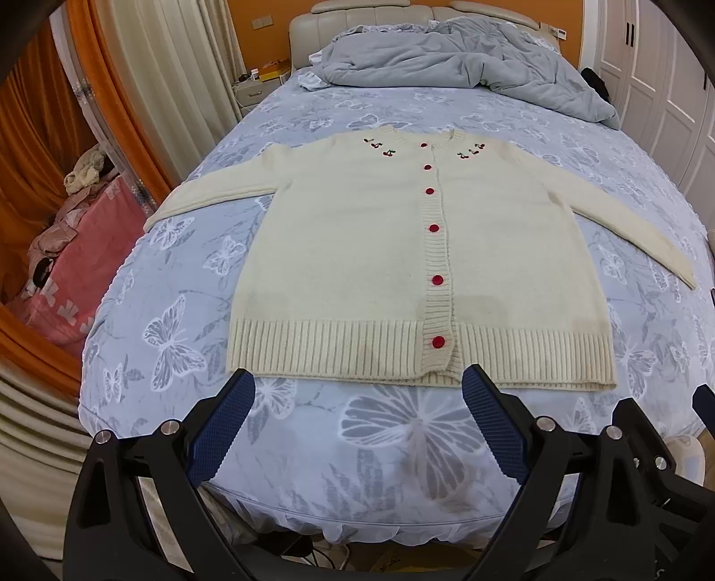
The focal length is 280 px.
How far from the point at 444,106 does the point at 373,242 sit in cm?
62.4

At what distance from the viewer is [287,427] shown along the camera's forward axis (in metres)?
0.24

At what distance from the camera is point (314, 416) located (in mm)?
244

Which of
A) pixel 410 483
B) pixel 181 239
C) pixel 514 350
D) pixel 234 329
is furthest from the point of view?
pixel 181 239

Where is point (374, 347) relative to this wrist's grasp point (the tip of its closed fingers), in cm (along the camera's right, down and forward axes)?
(1.8, 2.1, 13.8)

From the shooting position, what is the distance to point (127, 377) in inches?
10.86

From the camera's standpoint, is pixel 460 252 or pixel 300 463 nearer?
pixel 300 463

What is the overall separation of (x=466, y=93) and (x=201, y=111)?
1436 millimetres

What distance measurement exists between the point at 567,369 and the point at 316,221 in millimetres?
378

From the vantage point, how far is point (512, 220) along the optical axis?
35.9 cm

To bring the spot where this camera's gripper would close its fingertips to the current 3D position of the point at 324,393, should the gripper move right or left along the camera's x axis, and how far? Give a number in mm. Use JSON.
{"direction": "left", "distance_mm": 32}

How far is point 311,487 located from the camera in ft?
0.68

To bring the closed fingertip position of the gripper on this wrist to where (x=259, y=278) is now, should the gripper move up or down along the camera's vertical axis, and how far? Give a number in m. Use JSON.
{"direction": "up", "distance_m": 0.051}

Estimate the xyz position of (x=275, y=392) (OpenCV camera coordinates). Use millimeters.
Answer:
(-83, 103, 260)

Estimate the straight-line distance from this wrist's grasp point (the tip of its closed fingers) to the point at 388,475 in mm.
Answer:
154

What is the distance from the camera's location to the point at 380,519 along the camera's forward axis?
0.19 meters

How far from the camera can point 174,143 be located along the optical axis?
107.2cm

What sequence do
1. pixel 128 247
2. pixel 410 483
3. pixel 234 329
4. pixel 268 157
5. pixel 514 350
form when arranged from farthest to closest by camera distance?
1. pixel 128 247
2. pixel 268 157
3. pixel 234 329
4. pixel 514 350
5. pixel 410 483

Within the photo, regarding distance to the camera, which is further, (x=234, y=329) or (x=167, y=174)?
(x=167, y=174)

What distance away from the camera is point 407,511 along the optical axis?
189 millimetres

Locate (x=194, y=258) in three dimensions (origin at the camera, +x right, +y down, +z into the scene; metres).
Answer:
(-0.259, -0.053, 0.382)

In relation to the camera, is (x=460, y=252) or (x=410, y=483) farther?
(x=460, y=252)

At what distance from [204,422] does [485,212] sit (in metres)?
0.42

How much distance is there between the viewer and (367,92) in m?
0.77

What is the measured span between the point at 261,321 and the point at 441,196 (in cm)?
31.3

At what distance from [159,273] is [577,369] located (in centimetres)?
60.2

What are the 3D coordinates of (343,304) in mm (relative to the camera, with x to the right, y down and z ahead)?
(-14, 14, 303)
